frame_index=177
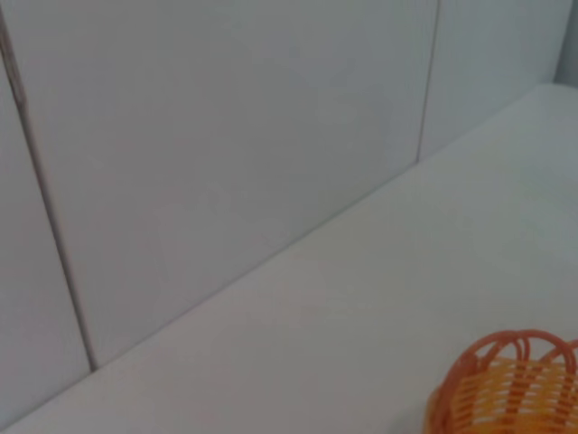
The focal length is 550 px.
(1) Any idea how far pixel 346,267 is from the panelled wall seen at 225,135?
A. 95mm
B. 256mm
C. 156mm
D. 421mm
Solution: C
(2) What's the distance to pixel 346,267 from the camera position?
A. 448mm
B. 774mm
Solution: A
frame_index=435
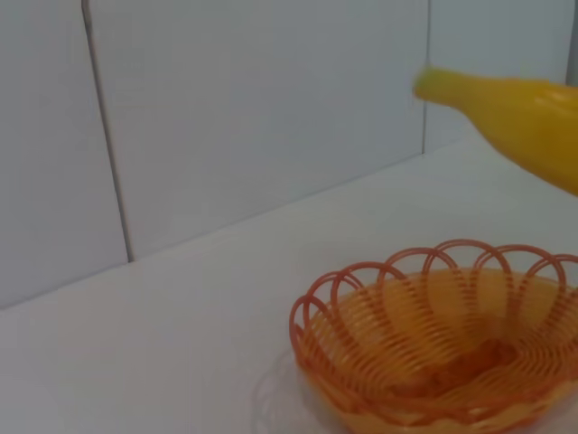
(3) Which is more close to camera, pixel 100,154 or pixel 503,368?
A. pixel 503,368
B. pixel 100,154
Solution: A
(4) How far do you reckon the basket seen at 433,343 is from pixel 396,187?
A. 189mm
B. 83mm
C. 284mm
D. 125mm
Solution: C
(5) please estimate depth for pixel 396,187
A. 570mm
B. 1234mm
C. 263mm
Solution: A
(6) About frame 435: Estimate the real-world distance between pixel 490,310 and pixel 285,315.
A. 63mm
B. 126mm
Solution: B
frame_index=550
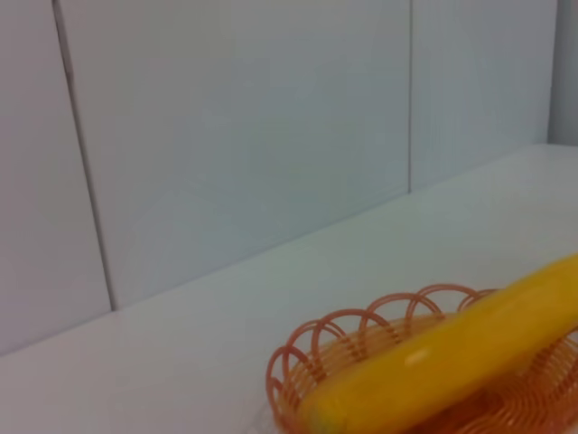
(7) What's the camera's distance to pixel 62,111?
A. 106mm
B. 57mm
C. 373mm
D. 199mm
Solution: C
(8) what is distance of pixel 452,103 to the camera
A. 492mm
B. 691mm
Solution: B
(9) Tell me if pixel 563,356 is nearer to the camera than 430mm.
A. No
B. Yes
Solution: B
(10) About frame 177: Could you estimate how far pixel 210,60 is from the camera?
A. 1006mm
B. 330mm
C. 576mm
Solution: B
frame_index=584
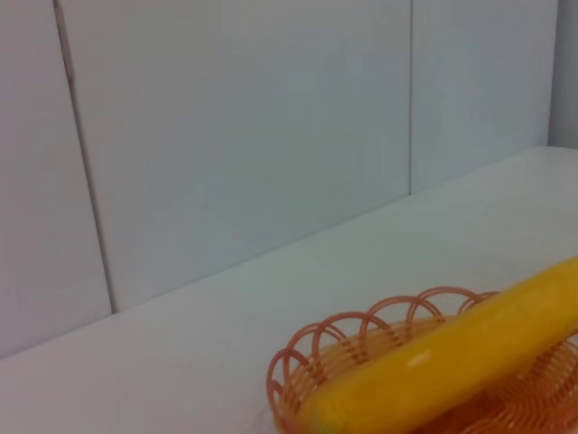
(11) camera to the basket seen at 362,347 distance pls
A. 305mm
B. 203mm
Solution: A
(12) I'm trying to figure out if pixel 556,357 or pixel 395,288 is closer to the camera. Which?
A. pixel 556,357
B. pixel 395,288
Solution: A
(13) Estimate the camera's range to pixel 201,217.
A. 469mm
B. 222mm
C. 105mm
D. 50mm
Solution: A
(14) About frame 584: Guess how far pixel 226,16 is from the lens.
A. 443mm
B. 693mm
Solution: A
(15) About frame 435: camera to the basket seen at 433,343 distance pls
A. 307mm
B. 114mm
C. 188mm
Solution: A
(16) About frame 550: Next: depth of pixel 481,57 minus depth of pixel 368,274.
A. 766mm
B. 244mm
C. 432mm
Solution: B
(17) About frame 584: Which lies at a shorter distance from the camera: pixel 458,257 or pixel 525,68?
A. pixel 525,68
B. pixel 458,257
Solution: B
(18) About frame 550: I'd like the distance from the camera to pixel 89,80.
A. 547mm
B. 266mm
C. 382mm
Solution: C
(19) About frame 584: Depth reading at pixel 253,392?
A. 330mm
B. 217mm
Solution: A
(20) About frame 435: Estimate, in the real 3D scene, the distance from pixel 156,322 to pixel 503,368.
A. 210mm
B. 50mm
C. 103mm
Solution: A
